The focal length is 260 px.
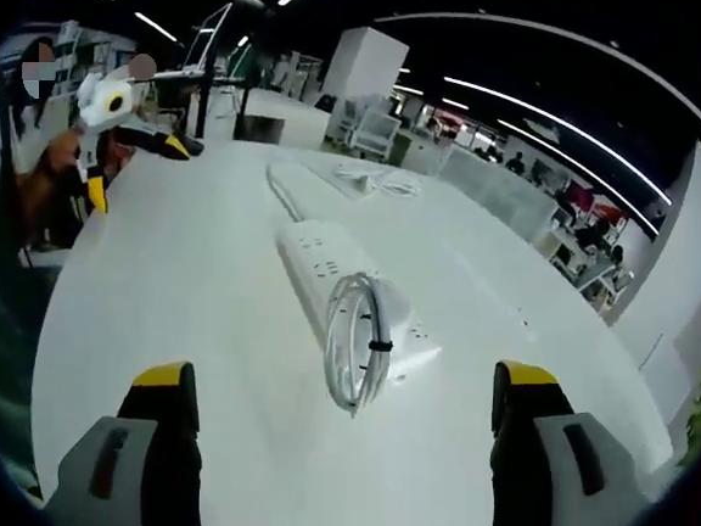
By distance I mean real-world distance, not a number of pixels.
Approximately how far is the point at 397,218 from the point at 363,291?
1.285 feet

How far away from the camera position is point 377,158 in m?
2.898

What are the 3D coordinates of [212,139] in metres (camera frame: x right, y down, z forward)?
(-0.373, -0.332, 0.566)

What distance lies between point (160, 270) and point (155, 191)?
187 millimetres

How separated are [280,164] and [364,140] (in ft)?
8.290

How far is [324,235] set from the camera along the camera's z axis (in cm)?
29.0

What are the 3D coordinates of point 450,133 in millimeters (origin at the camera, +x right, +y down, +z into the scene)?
(1918, -2444, 4185)

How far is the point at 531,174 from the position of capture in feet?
11.494

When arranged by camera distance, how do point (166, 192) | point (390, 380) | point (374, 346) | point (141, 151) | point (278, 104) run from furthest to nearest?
point (278, 104)
point (141, 151)
point (166, 192)
point (390, 380)
point (374, 346)

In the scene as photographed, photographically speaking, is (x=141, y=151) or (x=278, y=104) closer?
(x=141, y=151)

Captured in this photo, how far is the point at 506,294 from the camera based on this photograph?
0.401 m

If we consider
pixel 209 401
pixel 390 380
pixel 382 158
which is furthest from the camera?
pixel 382 158

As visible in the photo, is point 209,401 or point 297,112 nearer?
point 209,401

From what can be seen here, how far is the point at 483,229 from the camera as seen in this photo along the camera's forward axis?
66.9 cm

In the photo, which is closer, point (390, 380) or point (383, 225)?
point (390, 380)

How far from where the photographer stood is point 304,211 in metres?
0.386

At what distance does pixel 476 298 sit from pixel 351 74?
14.375 feet

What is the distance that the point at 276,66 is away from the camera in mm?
3721

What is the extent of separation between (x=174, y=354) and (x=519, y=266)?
0.678 metres

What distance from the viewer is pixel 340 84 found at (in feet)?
11.891

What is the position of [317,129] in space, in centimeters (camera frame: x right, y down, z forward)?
(-28.3, -113.8, 198.3)

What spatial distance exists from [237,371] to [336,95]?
4607 millimetres

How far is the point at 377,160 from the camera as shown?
2.913m
